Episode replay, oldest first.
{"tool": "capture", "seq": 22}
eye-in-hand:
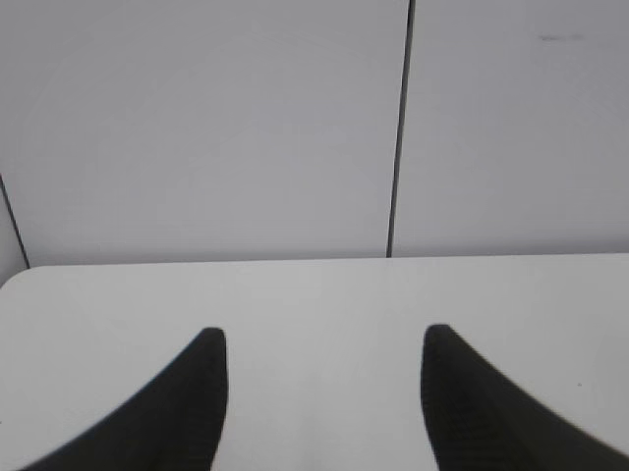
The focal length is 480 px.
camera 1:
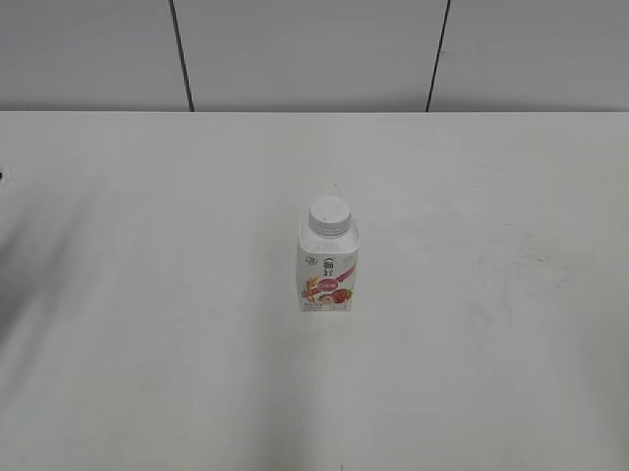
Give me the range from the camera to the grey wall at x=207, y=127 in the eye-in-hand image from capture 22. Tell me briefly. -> Roughly 491 mm from the viewpoint.
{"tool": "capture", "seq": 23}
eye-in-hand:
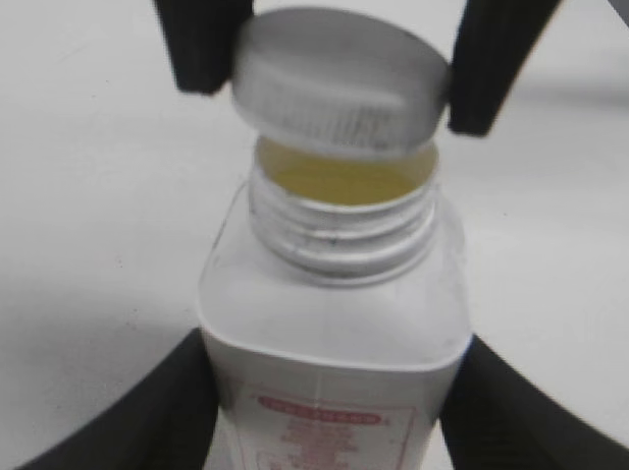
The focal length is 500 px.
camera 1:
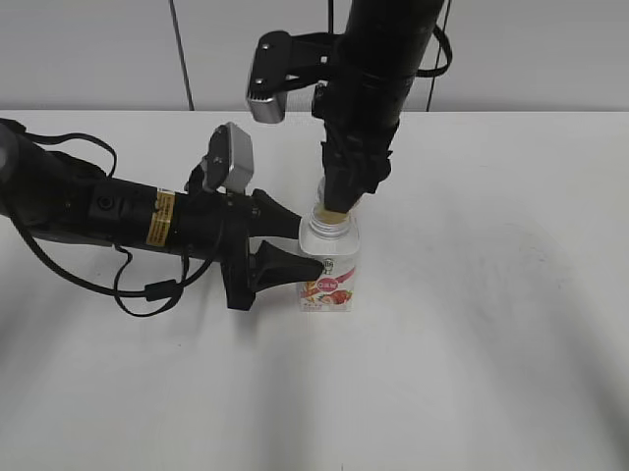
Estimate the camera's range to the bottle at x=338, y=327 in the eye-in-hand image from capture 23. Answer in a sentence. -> That's 98 mm.
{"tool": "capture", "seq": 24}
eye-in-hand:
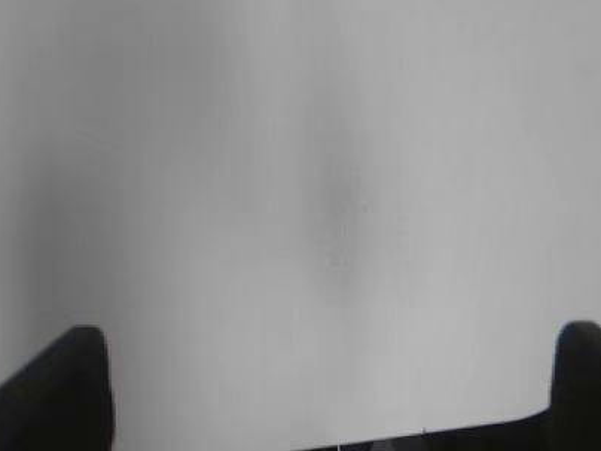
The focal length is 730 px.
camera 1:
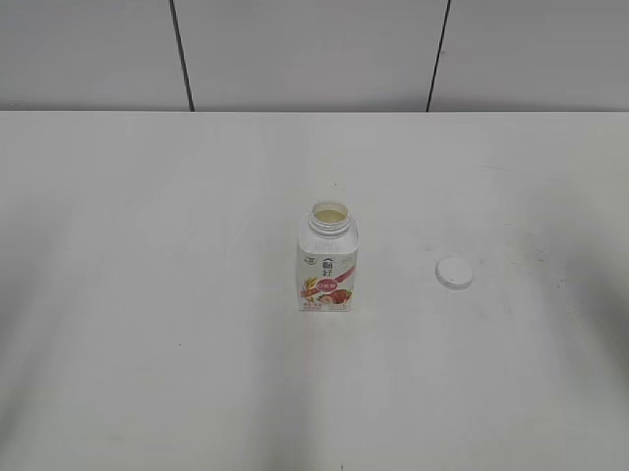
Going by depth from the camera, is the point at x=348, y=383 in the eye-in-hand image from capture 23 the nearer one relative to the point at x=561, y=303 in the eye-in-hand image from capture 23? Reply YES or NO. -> YES
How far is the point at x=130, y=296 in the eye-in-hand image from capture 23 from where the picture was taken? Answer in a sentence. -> The depth is 222 mm.
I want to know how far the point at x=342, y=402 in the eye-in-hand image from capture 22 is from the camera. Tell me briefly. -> Depth: 367 mm.
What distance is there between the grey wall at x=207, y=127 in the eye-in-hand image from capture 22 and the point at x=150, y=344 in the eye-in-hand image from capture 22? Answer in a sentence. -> It's about 215 mm.
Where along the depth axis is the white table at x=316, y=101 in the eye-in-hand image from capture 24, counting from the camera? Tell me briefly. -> Somewhere near 298 mm.
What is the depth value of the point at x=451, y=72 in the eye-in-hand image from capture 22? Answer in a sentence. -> The depth is 472 mm.
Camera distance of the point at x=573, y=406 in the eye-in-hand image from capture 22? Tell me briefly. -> Approximately 362 mm.
